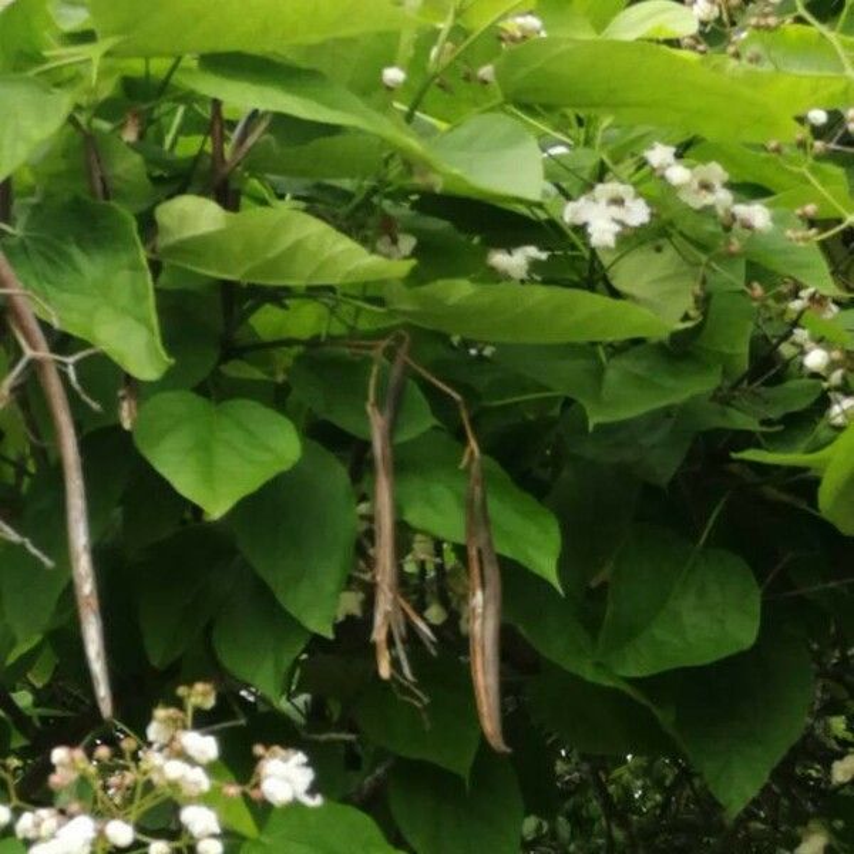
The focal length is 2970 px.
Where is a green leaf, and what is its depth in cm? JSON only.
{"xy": [641, 93], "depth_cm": 256.6}
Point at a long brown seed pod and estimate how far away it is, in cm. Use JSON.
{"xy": [483, 607], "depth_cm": 246.2}
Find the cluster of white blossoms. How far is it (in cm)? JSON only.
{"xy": [823, 355], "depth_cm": 283.5}
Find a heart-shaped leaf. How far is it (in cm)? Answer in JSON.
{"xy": [215, 446], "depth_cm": 244.6}
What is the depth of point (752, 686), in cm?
284.0
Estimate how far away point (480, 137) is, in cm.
253.9
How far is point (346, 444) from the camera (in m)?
2.773
